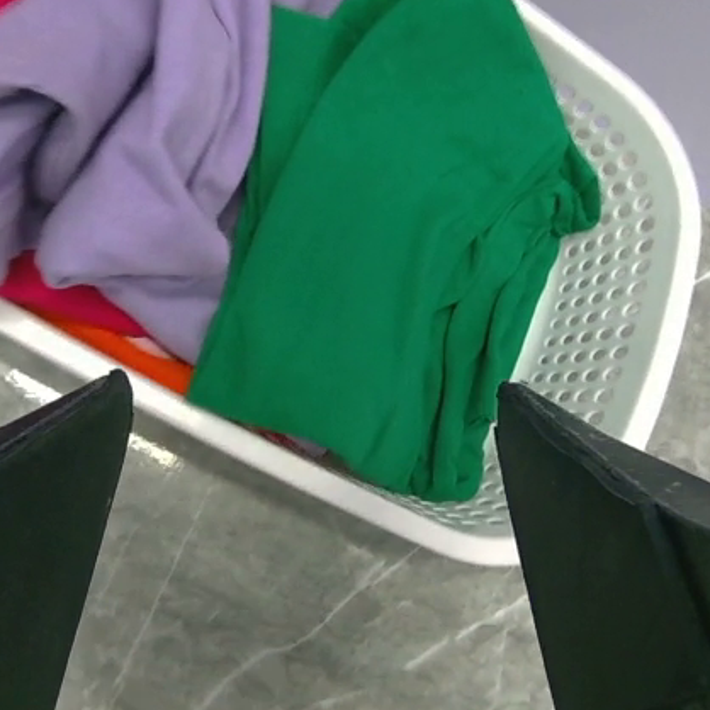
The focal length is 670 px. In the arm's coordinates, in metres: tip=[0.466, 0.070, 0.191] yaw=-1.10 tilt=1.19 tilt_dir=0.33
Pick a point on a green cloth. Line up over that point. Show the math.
Green cloth: pixel (416, 182)
Where the gripper would land: (239, 431)
Error right in the image ≈ 0.072 m
Error up in the image ≈ 0.110 m
Image right, in the arm's axes = (cos(yaw), sin(yaw)) = (cos(-1.10), sin(-1.10)) = (0.454, -0.891)
Image up, in the arm's axes = (-sin(yaw), cos(yaw)) = (0.891, 0.454)
Move = error right · image right + error up · image up = 0.072 · (0.454, -0.891) + 0.110 · (0.891, 0.454) = (0.131, -0.014) m
New position = tip + move = (0.466, 0.070) + (0.131, -0.014) = (0.597, 0.056) m
Length of the move = √(0.131² + (-0.014)²) = 0.132 m
Lined up before moving (within 0.02 m)? 0.132 ≥ 0.02, so no
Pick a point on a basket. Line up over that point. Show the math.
Basket: pixel (602, 345)
Where the gripper would land: (239, 431)
Error right in the image ≈ 0.178 m
Error up in the image ≈ 0.052 m
Image right, in the arm's axes = (cos(yaw), sin(yaw)) = (cos(-1.10), sin(-1.10)) = (0.454, -0.891)
Image up, in the arm's axes = (-sin(yaw), cos(yaw)) = (0.891, 0.454)
Move = error right · image right + error up · image up = 0.178 · (0.454, -0.891) + 0.052 · (0.891, 0.454) = (0.127, -0.135) m
New position = tip + move = (0.466, 0.070) + (0.127, -0.135) = (0.593, -0.065) m
Length of the move = √(0.127² + (-0.135)²) = 0.185 m
Lined up before moving (within 0.02 m)? 0.185 ≥ 0.02, so no
